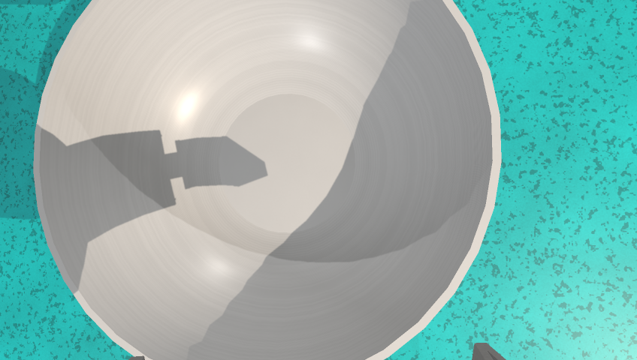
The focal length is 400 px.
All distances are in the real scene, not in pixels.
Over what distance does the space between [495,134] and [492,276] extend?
9.5cm

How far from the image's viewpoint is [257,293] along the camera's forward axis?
7.99 inches

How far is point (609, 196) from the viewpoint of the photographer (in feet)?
0.653

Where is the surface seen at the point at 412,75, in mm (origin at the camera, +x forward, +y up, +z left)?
(187, 49, -44)

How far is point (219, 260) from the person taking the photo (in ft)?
0.703

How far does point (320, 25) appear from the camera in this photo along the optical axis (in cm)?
20.4

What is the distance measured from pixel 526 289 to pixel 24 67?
0.330 m

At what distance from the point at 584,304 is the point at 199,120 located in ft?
0.734

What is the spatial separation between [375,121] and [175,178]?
115 millimetres

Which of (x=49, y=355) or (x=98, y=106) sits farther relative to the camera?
(x=49, y=355)

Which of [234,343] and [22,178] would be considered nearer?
[234,343]

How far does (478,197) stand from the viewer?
0.149 meters

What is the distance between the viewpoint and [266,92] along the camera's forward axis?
0.745 feet

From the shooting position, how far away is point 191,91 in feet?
0.727

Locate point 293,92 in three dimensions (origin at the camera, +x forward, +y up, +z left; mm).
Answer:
(225, 49, 14)

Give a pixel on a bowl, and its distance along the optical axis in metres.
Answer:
(267,172), 0.225 metres

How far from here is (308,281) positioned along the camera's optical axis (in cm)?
20.4
